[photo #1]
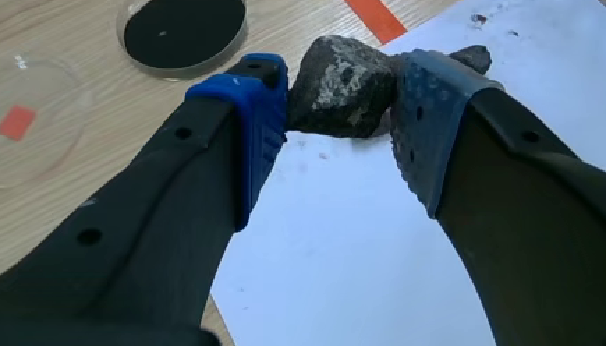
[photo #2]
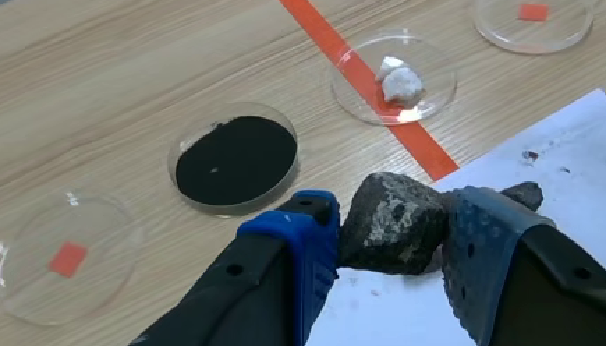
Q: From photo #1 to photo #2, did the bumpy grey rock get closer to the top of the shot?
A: No
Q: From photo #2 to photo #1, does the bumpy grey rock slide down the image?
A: No
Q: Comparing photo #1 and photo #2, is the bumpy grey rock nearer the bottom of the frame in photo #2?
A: Yes
